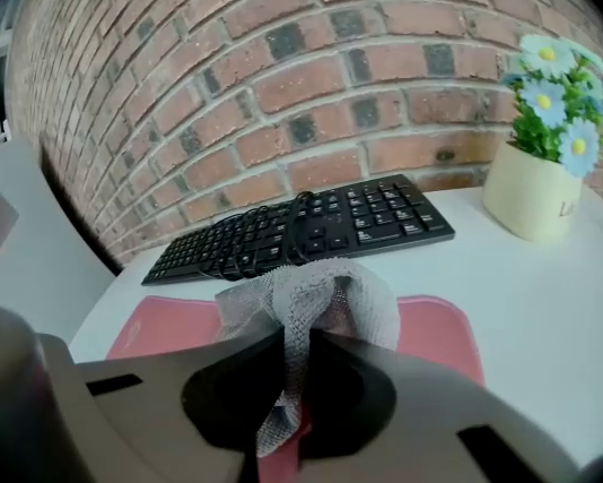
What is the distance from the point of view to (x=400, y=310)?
102mm

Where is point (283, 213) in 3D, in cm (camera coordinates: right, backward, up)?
(-2.2, -21.5, 3.6)

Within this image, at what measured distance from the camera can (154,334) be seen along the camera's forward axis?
14.8cm

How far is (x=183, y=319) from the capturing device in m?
0.155

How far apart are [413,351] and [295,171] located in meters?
0.245

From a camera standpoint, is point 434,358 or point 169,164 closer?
point 434,358

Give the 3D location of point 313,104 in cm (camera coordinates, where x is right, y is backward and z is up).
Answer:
(1.6, -18.0, 17.2)

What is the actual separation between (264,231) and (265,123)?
5.83 inches

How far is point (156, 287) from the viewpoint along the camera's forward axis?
22.6 centimetres

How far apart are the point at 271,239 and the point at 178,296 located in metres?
0.150

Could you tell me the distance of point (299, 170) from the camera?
23.9 centimetres

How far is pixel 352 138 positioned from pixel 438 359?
241 millimetres

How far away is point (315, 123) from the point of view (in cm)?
19.5

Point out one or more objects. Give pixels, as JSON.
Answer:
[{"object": "cloth", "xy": [312, 294]}]

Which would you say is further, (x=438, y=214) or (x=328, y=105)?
(x=328, y=105)

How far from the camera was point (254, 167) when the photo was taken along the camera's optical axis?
0.245m

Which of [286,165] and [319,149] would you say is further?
[286,165]

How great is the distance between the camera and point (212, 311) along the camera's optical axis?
0.503 feet
